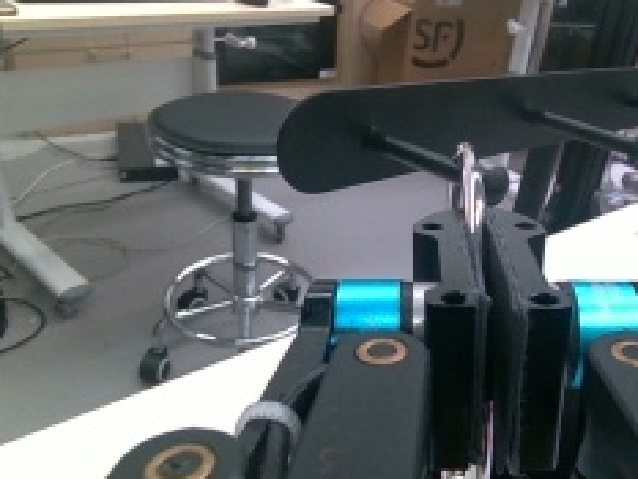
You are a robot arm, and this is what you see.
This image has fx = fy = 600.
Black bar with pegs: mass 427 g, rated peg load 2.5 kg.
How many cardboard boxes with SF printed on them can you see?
Just one.

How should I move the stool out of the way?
Push it gently on its casters and keep the wheels off the loose cables.

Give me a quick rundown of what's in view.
A black gripper with bright blue cylindrical parts is in the foreground, with a shiny metal piece between its jaws next to a black bar with pegs. Behind it are a wheeled stool, a desk with loose cables on the grey floor, and a cardboard box.

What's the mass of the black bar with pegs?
The black bar's mass is 427 g.

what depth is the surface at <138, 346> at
The depth is 1.34 m.

